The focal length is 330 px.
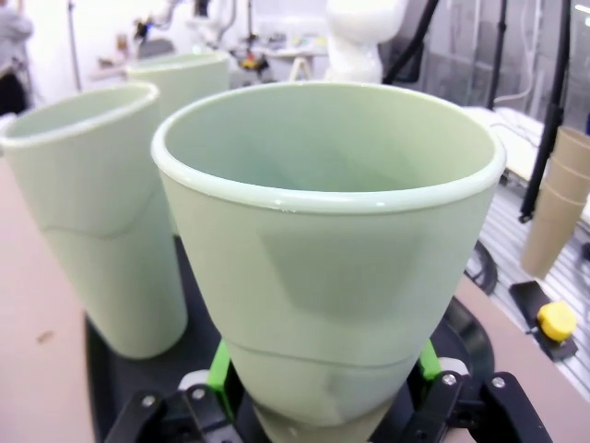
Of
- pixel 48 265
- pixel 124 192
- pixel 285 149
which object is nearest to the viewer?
pixel 285 149

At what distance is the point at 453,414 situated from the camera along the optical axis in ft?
0.265

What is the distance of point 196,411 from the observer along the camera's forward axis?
0.083m

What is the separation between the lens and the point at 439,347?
0.213m

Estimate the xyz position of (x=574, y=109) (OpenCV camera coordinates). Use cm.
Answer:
(204.2, -86.1, 172.5)

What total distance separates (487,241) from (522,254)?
0.249 feet

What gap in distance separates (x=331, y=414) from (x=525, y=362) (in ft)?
0.623

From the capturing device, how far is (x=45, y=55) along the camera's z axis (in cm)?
154.5

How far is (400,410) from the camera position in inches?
6.98

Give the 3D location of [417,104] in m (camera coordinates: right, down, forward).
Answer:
(0.037, -0.037, 0.093)

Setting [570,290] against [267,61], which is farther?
[267,61]

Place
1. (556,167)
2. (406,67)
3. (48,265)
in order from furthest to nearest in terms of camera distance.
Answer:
(406,67)
(556,167)
(48,265)

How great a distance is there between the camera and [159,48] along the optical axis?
159.6cm

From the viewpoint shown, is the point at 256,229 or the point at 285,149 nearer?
the point at 256,229

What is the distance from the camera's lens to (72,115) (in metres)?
0.158

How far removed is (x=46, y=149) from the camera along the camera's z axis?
100 millimetres

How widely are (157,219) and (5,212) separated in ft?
1.258

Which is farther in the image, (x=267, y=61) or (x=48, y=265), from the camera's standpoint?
(x=267, y=61)

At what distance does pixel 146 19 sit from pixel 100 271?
1.982m

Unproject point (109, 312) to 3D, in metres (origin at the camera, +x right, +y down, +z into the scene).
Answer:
(-0.105, 0.048, 0.166)

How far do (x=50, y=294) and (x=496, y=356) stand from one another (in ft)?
1.202

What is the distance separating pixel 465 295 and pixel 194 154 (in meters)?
0.246

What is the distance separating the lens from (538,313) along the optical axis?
0.378 meters
